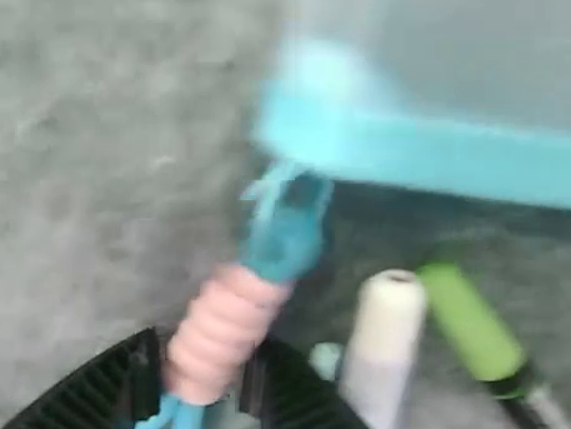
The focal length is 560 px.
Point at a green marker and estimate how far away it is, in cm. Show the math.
Position in the image: (474, 329)
Opposite edges: (499, 401), (536, 373)
Size in the image = √((536 - 499)² + (401 - 373)²) = 46 px
True size ≈ 1.0 cm
Depth = focal length × true size / size in the image = 560 × 1.0 / 46 = 12.2 cm
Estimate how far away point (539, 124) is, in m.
0.105
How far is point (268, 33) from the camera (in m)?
0.100
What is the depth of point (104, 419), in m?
0.100
